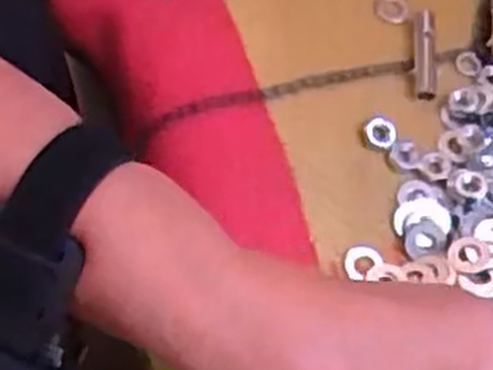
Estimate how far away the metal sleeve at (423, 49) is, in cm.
40.0
